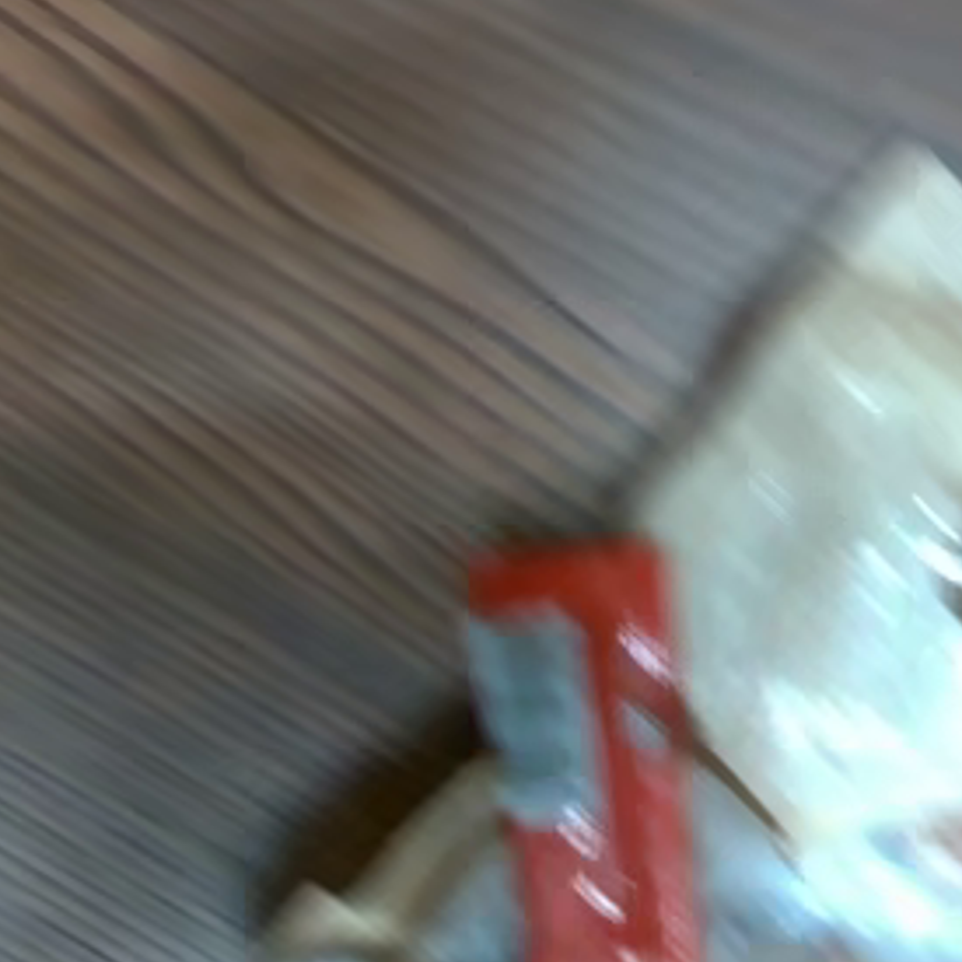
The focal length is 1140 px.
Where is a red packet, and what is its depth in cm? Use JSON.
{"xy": [575, 673], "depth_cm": 18.4}
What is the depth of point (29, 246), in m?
0.19
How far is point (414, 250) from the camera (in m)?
0.19
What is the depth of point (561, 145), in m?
0.19
